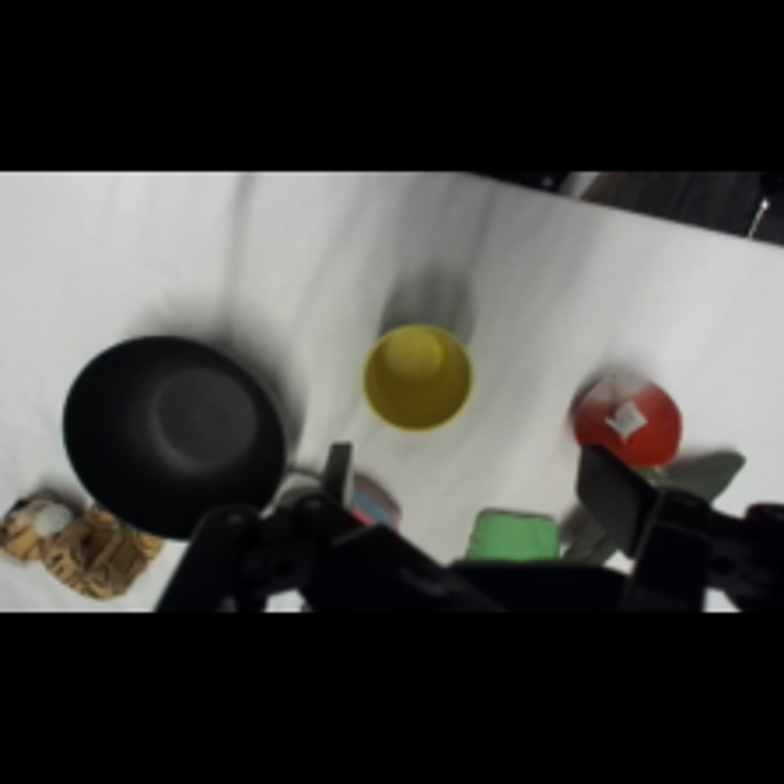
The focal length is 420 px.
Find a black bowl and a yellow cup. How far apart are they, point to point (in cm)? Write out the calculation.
Black bowl: pixel (176, 432), depth ≈ 39.3 cm
Yellow cup: pixel (418, 379), depth ≈ 37.7 cm
Difference in the image plane ≈ 22.8 cm
Depth difference = 39.3 - 37.7 = 1.6 cm
Total distance = sqrt(difference in the image plane^2 + depth difference^2) = sqrt(22.8^2 + 1.6^2) = 22.9 cm
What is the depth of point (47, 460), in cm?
40.4
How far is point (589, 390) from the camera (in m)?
0.390
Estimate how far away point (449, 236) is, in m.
0.351
